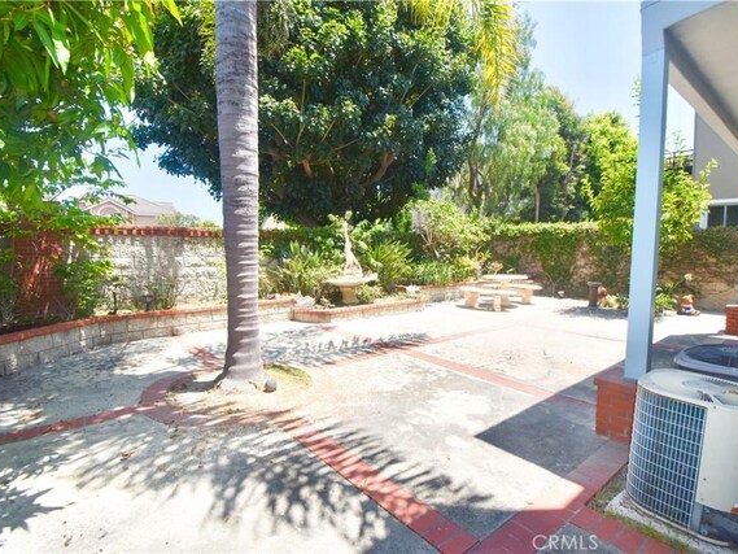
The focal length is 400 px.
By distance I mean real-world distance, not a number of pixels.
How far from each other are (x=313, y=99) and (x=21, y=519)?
467 inches

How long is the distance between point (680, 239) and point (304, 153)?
10513 mm

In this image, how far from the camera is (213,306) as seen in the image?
859cm

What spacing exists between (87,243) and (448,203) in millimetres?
10253

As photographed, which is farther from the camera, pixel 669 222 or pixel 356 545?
pixel 669 222

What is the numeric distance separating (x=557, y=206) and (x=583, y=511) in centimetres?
2293

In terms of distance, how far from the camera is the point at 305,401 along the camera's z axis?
15.2ft

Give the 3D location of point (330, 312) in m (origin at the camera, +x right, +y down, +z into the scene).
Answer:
(-0.88, 0.80, 9.14)

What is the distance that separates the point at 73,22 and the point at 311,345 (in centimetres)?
574

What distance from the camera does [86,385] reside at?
17.0 ft

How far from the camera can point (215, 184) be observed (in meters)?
14.6

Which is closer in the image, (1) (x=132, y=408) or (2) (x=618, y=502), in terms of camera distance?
(2) (x=618, y=502)

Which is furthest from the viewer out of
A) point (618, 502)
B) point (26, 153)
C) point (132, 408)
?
point (132, 408)

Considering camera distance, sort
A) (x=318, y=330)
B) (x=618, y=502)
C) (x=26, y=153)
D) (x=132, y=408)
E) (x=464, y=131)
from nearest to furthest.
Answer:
(x=26, y=153), (x=618, y=502), (x=132, y=408), (x=318, y=330), (x=464, y=131)

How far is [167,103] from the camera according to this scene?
1201cm

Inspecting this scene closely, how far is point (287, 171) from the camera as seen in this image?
14203 millimetres

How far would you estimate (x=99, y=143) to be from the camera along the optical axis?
2.59m

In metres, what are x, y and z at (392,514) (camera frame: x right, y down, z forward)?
(0.16, 1.60, 2.70)

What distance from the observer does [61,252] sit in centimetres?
725

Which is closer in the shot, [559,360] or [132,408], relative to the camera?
[132,408]

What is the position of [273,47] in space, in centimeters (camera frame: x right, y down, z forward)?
(-244, -586, 1028)

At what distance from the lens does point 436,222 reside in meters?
13.2

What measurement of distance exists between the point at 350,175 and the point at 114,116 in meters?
12.2
